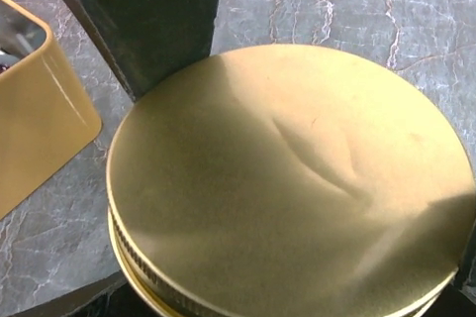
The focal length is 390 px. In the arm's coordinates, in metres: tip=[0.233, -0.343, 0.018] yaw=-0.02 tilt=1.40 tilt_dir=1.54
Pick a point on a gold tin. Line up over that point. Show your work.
Gold tin: at (35, 116)
Where the gripper would land: (288, 254)
Gap right in the picture ≈ -0.097 m
Gap up in the picture ≈ 0.044 m
Picture right, in the arm's axes = (cos(yaw), sin(yaw)) = (cos(-0.02), sin(-0.02)) = (1.000, -0.020)
Picture up, in the arm's axes = (-sin(yaw), cos(yaw)) = (0.020, 1.000)
Move = gap right * picture right + gap up * picture up = -0.097 * (1.000, -0.020) + 0.044 * (0.020, 1.000) = (-0.096, 0.046) m
New position = tip + move = (0.233, -0.343) + (-0.096, 0.046) = (0.137, -0.297) m
Length of the move = sqrt((-0.096)^2 + 0.046^2) = 0.106 m
Lined up to begin with (within 0.02 m)? 0.106 >= 0.02, so no
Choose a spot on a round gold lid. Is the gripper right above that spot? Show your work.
Round gold lid: at (292, 189)
Where the gripper would land: (288, 254)
Gap right in the picture ≈ 0.000 m
Gap up in the picture ≈ -0.014 m, ignoring height (the point only appears above the landing spot because of the viewpoint)
Picture right, in the arm's axes = (cos(yaw), sin(yaw)) = (cos(-0.02), sin(-0.02)) = (1.000, -0.020)
Picture up, in the arm's axes = (-sin(yaw), cos(yaw)) = (0.020, 1.000)
Move = gap right * picture right + gap up * picture up = 0.000 * (1.000, -0.020) + (-0.014) * (0.020, 1.000) = (0.000, -0.014) m
New position = tip + move = (0.233, -0.343) + (0.000, -0.014) = (0.233, -0.357) m
Length of the move = sqrt(0.000^2 + (-0.014)^2) = 0.014 m
Lined up (within 0.02 m)? 0.014 < 0.02, so yes
